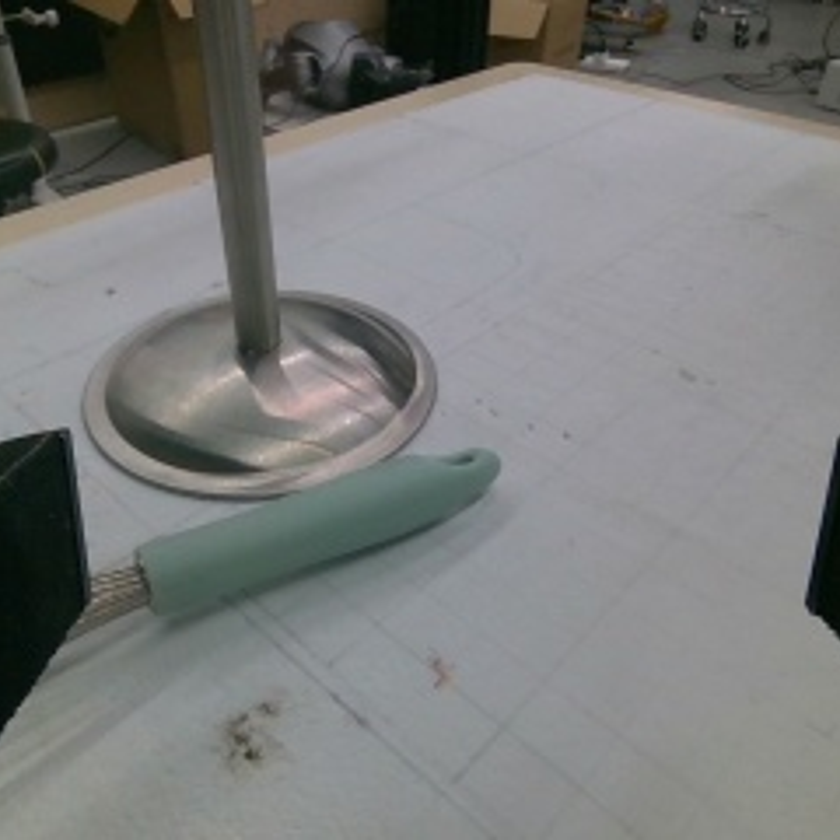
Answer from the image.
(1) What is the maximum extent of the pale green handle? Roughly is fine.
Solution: ~0.12 meters
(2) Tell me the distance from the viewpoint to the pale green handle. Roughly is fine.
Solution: ~0.24 meters
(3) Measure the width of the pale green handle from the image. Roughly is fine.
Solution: ~0.02 meters
